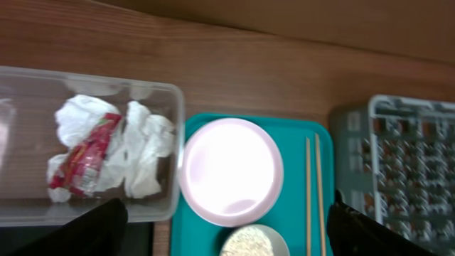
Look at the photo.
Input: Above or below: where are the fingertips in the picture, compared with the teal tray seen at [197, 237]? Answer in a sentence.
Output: The fingertips appear above the teal tray seen at [197, 237] in the picture.
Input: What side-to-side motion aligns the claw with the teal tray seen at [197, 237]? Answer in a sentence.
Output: For the fingers to line up with the teal tray, the hand should shift 5.2 centimetres left.
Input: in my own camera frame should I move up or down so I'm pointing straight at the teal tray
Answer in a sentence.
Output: To be aimed dead at the teal tray, I should move in my camera view down.
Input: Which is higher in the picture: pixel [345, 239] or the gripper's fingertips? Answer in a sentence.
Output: The gripper's fingertips are higher in the picture.
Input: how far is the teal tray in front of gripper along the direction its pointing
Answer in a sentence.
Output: The approach depth from the fingertips to the teal tray is about 20.2 centimetres.
